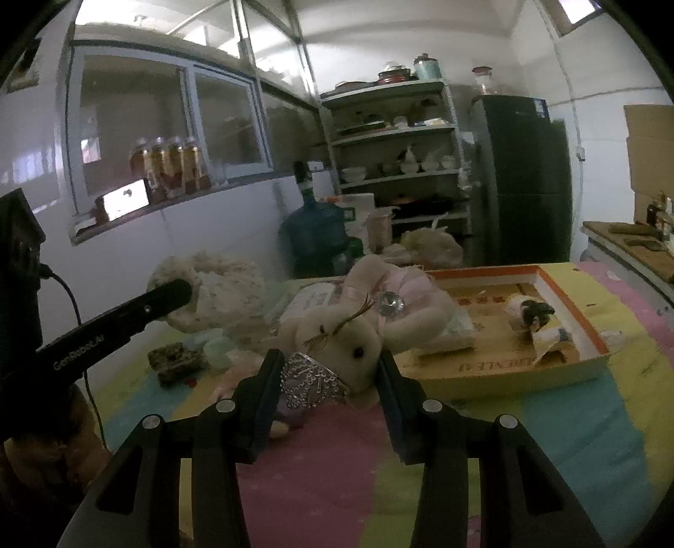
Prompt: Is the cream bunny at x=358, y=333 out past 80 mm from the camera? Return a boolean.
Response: true

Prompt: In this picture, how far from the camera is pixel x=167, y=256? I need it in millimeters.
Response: 546 mm

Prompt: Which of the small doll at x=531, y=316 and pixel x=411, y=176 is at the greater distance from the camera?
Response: pixel x=411, y=176

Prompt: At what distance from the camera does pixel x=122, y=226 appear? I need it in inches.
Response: 16.5 in

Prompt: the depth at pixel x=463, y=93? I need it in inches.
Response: 59.9 in

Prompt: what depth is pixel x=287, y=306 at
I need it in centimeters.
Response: 33.6 cm

